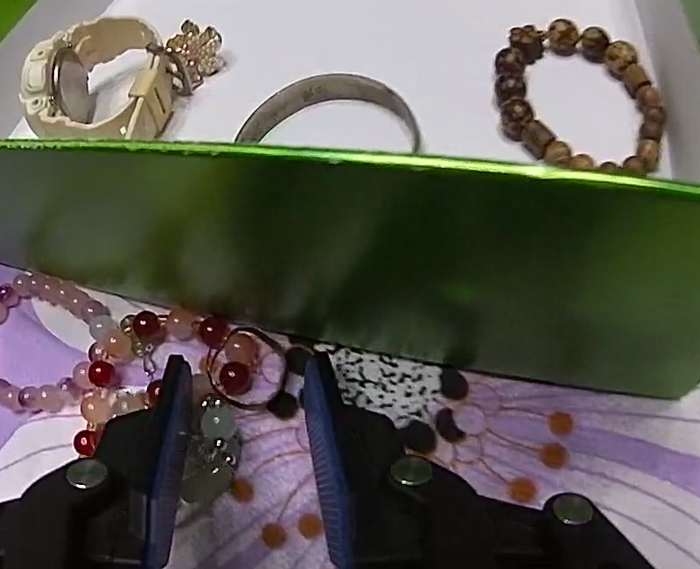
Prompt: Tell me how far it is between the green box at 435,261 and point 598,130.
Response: 10.0 centimeters

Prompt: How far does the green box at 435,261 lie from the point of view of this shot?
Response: 8.5 centimeters

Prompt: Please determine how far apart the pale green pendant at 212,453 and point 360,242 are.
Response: 7.5 centimeters

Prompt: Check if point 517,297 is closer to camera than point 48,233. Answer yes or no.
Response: yes

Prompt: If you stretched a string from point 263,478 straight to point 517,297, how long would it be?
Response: 7.5 centimeters

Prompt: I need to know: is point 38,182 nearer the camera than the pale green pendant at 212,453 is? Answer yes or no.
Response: yes

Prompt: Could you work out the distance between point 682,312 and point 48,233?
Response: 14.4 centimeters

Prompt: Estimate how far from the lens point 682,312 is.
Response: 7.7 centimeters

